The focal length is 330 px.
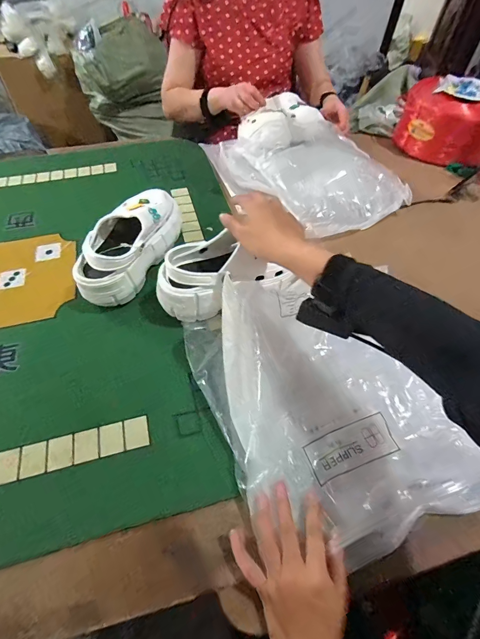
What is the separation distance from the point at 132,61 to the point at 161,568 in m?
1.70

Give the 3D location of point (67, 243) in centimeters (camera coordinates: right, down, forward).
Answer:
(-33.2, -14.6, 63.4)

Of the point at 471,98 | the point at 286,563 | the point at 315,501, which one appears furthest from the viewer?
the point at 471,98

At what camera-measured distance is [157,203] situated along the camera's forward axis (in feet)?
1.88

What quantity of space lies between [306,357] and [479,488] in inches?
9.91

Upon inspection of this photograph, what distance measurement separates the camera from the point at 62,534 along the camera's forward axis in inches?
14.32

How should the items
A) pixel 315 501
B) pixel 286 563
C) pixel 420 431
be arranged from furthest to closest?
pixel 420 431
pixel 315 501
pixel 286 563

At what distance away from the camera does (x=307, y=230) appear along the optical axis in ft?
2.15

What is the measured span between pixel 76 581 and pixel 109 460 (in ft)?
0.39

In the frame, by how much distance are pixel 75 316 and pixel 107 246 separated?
0.13 meters

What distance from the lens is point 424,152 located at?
0.85 metres

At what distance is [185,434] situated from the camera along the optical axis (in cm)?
42.5

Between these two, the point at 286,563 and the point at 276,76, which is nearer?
the point at 286,563

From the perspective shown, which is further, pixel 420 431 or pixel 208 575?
pixel 420 431

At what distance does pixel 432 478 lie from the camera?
0.40 meters

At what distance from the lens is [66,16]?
161.1 cm

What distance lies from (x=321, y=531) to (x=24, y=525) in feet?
1.05

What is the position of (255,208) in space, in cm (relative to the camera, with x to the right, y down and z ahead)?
(2.0, -14.5, 43.0)

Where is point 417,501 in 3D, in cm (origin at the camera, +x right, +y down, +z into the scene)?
(21.2, 21.7, 39.3)

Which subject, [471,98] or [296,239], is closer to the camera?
[296,239]

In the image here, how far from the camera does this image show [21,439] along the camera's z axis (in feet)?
1.36

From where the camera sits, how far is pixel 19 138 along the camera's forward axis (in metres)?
1.55

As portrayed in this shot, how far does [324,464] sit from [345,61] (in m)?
2.29
